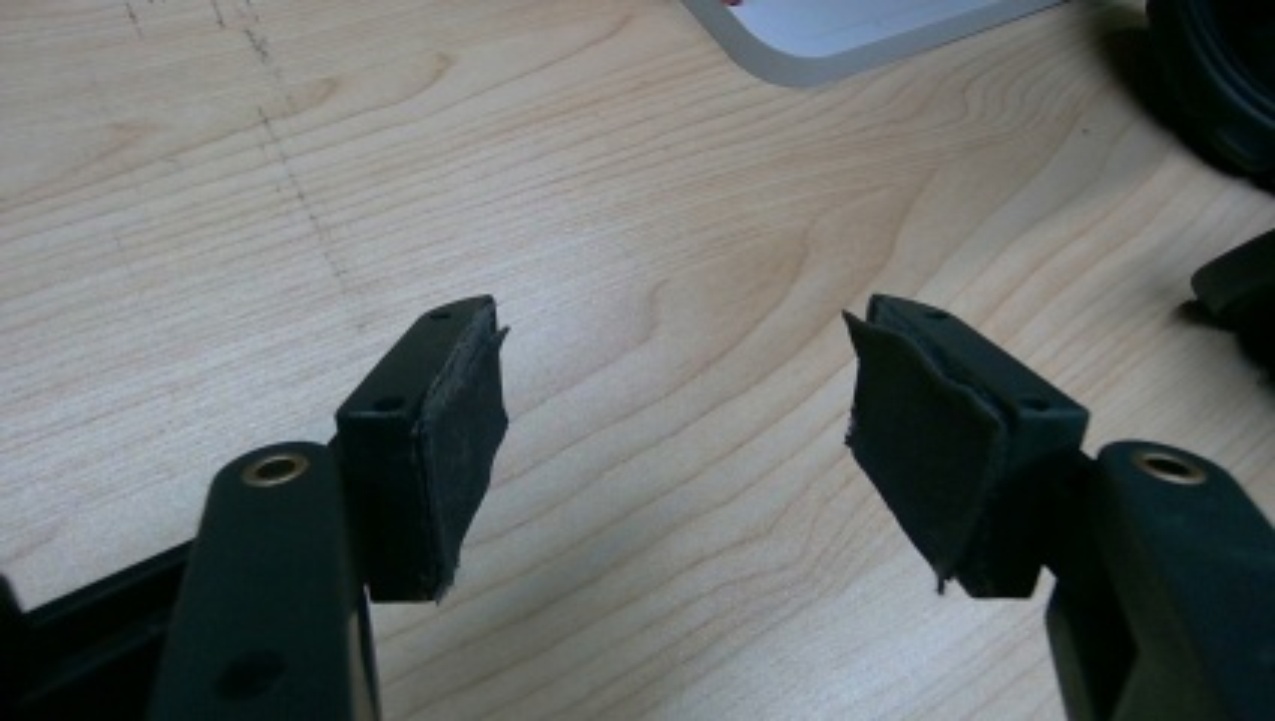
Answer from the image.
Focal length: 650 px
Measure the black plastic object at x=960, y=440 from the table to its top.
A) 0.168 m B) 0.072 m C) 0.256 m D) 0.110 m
B

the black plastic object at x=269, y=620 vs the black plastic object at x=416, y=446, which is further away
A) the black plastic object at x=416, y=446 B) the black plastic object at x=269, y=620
A

